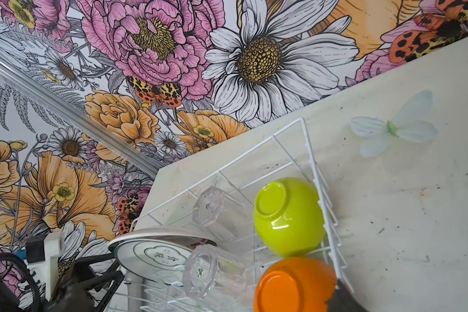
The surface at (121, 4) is 375 millimeters above the table.
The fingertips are 259 millimeters off the table.
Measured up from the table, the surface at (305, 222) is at 59 millimeters.
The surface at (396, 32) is 41 millimeters above the table.
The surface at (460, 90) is 0 millimeters above the table.
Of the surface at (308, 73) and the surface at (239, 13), the surface at (239, 13) is higher.
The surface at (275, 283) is 78 millimeters above the table.
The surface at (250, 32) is 178 millimeters above the table.
